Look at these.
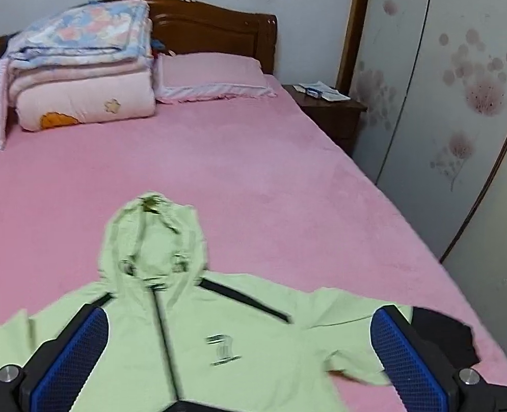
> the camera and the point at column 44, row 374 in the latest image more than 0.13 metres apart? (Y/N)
N
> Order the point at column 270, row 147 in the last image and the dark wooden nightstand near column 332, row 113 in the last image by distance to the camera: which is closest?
The point at column 270, row 147 in the last image is in front.
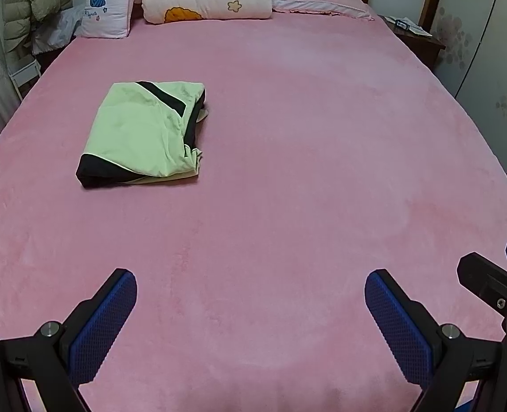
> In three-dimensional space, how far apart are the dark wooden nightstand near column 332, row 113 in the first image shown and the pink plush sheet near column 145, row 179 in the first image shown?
approx 1.265 metres
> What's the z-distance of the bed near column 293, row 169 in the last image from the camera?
Depth: 0.568 metres.
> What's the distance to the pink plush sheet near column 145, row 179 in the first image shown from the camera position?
0.898 metres or so.
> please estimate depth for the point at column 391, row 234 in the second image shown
It's about 0.490 metres away.
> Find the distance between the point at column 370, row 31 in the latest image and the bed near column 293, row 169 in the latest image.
The distance is about 1.097 metres.
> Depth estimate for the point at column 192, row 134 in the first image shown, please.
Approximately 1.160 metres.
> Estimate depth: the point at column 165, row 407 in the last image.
Close to 0.310 metres.
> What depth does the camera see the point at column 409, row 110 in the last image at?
It's roughly 0.733 metres from the lens.
